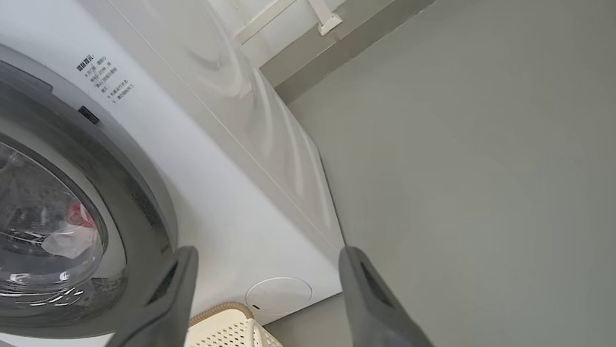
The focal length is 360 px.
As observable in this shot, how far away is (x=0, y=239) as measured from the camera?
0.54 metres

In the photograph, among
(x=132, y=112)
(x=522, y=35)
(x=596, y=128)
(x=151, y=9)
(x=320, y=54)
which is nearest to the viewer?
(x=132, y=112)

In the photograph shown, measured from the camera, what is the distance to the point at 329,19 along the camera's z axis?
1.31m

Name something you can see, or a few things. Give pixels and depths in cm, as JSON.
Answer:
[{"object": "door", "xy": [141, 199], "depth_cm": 37.4}]

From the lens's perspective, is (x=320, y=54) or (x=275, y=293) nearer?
(x=275, y=293)

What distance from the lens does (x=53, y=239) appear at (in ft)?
1.86

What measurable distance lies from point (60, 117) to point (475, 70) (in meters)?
0.84

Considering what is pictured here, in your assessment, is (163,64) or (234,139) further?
(234,139)

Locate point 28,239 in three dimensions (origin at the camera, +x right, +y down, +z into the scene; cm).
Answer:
(-49.9, 11.2, 56.3)

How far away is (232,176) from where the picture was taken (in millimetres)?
435

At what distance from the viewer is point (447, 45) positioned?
3.321 ft

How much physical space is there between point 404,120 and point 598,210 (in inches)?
17.28

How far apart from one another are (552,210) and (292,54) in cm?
104.9

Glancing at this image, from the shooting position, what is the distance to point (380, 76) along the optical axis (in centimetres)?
110.1

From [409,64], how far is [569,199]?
1.967 feet

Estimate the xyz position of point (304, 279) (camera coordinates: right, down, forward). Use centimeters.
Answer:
(-0.6, 17.4, 57.4)

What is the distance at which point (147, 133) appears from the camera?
1.260ft

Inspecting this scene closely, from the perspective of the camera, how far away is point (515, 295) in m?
0.50
